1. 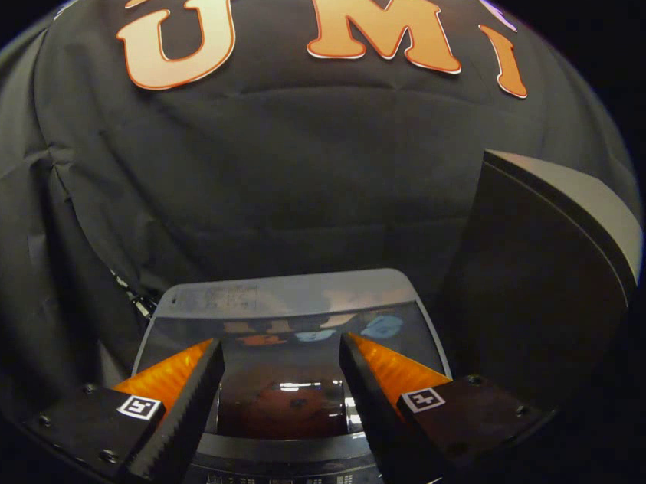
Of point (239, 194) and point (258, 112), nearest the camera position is point (258, 112).
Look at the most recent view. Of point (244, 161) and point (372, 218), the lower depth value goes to point (244, 161).
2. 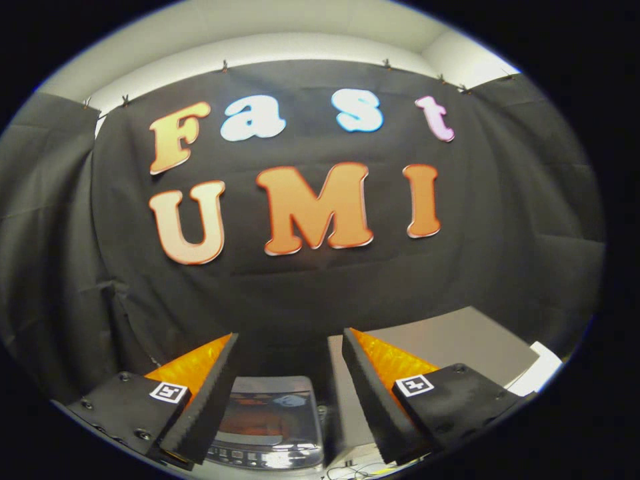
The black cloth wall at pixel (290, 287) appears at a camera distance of 28.8in.
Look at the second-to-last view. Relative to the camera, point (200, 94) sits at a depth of 14.9in.
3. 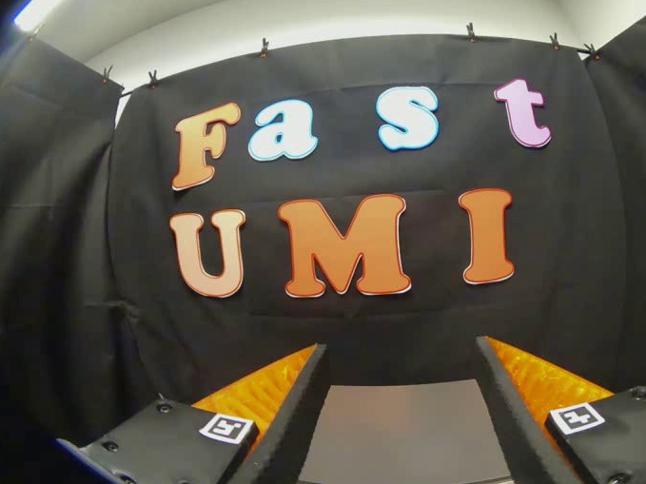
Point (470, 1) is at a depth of 34.7in.
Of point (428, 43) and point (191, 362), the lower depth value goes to point (428, 43).
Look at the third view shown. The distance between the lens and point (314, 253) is 35.6in.
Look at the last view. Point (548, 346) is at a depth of 29.6in.
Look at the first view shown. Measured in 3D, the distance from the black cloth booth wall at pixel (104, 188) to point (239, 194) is 15.6in.
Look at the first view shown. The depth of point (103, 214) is 18.4in.
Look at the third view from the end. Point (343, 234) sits 24.5in from the camera.
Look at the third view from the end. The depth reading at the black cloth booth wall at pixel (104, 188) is 17.6in.
